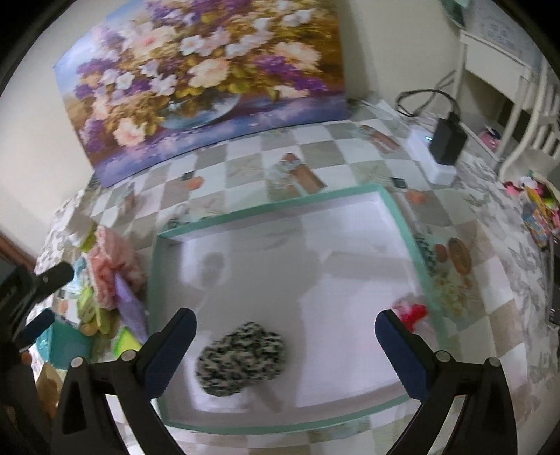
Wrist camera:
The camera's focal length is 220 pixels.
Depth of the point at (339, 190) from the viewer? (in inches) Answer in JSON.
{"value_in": 9.4}
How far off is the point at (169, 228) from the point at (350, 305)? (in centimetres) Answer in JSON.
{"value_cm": 26.6}
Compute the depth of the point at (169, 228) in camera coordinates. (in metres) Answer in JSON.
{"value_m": 0.288}
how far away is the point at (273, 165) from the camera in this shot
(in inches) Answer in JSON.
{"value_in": 12.3}
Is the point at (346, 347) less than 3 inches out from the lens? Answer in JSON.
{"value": false}
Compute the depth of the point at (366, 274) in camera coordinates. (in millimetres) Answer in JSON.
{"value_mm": 217}
